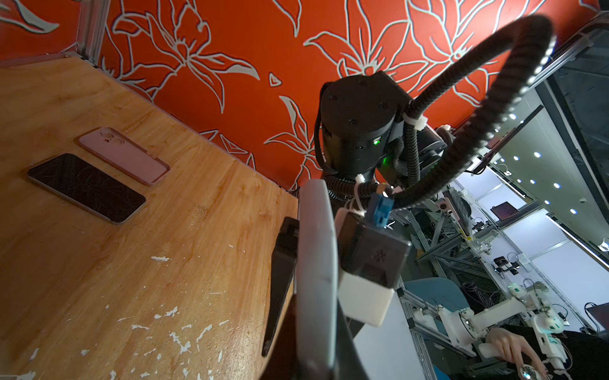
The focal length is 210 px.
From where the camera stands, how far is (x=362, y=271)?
0.352ft

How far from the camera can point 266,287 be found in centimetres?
49.0

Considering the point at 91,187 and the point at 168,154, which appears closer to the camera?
the point at 91,187

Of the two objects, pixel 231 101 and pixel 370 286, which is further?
pixel 231 101

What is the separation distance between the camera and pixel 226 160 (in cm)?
66.9

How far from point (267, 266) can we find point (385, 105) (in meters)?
0.472

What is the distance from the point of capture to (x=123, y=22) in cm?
56.8

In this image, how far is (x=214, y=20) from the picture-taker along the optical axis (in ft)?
1.861

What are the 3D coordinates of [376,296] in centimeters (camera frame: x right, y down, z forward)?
(3.4, 5.4, 10.8)

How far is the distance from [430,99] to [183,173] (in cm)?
55.7

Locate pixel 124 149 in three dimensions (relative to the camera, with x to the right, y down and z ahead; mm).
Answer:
(-404, -67, 464)

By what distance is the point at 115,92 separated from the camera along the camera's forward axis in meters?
0.548

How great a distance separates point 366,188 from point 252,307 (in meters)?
0.415

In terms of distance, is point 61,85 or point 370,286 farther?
point 61,85

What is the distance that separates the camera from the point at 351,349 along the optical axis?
6.6cm

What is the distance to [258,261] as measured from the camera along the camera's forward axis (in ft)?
1.714

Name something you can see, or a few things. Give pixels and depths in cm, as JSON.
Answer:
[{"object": "pink case", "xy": [124, 154], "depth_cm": 45.6}, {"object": "dark phone", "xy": [87, 187], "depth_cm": 37.2}]

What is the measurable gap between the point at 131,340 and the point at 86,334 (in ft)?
0.170
